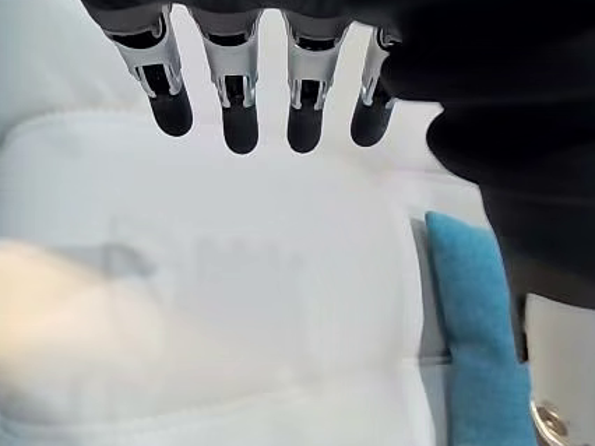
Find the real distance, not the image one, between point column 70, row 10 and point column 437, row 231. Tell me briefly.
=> Point column 70, row 10 and point column 437, row 231 are 12.9 inches apart.
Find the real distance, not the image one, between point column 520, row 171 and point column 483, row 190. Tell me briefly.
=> Point column 520, row 171 and point column 483, row 190 are 0.4 inches apart.
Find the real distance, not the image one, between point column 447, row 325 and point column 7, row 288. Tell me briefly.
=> Point column 447, row 325 and point column 7, row 288 are 13.1 inches apart.
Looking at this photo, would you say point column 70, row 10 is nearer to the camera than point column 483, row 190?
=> No.
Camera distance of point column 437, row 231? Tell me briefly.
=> The distance from the camera to point column 437, row 231 is 15.3 inches.
